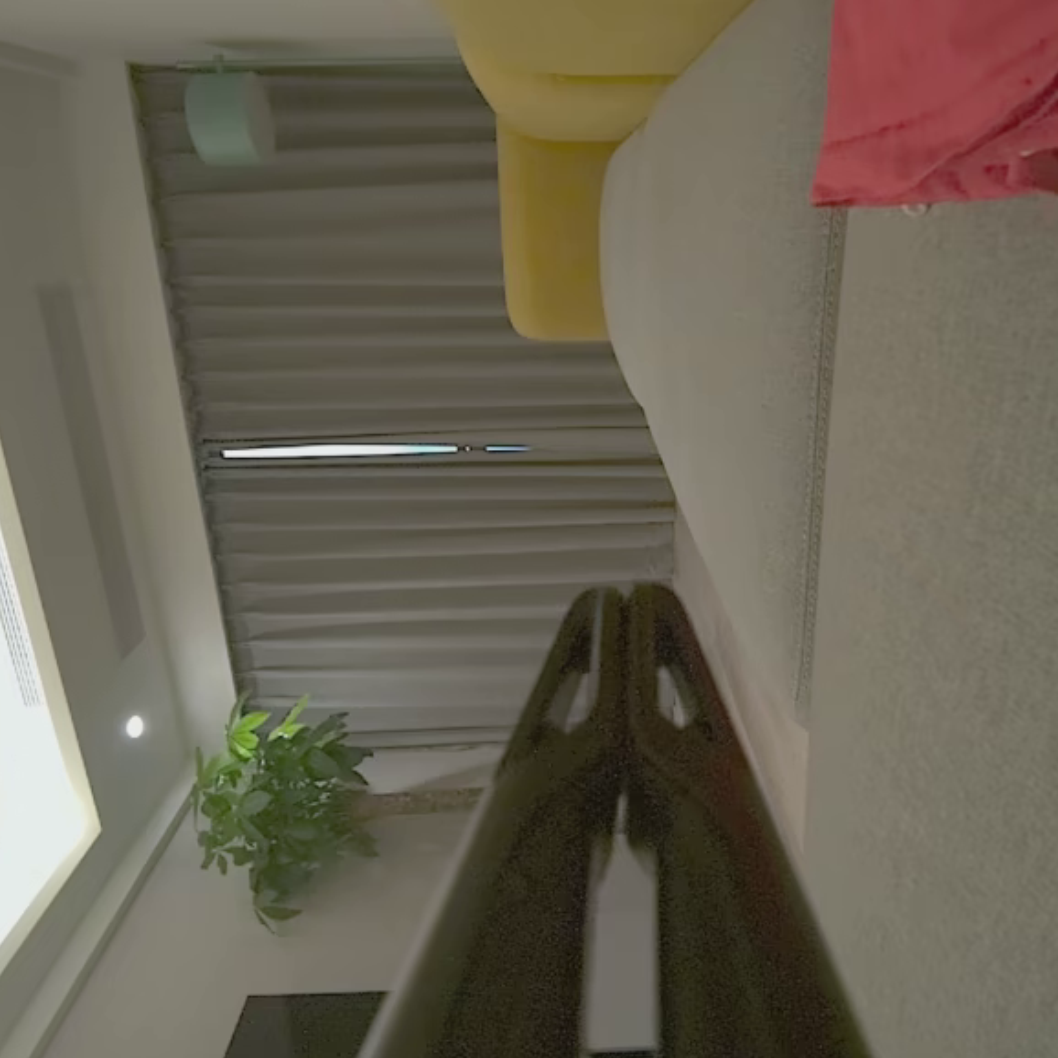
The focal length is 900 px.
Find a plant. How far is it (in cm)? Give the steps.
Position in the image: (277, 786)
Endpoints: (203, 866), (354, 747)
Size in the image = √((354 - 203)² + (866 - 747)²) = 192 px
Actual size ≈ 70.3 cm
Depth = focal length · actual size / size in the image = 900 · 70.3 / 192 = 329.5 cm
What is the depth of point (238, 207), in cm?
338.3
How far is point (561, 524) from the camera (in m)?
3.90
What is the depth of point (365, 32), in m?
2.69
